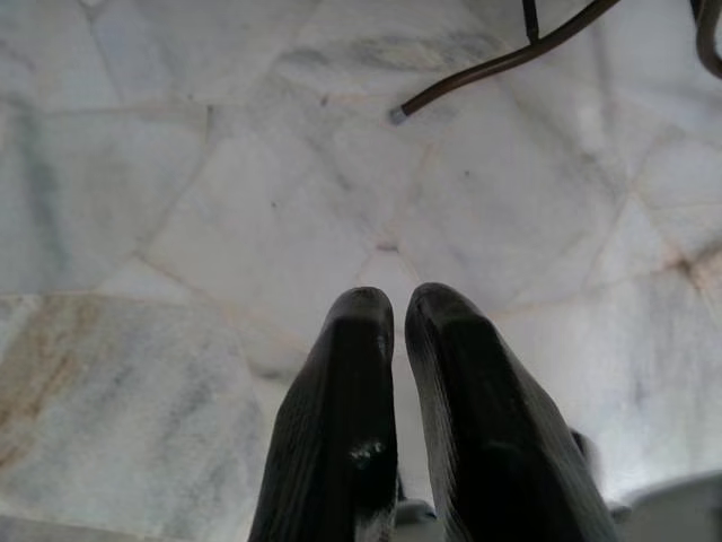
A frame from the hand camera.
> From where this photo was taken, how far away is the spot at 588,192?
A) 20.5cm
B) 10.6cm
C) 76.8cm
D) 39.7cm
C
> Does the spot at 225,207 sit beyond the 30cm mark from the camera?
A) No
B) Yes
B
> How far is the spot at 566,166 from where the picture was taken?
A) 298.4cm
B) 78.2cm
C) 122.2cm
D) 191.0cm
B
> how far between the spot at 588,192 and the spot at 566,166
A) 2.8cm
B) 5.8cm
B
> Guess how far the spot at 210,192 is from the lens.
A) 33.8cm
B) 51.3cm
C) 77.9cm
C
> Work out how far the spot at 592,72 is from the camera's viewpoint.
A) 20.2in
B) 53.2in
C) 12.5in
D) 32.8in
D
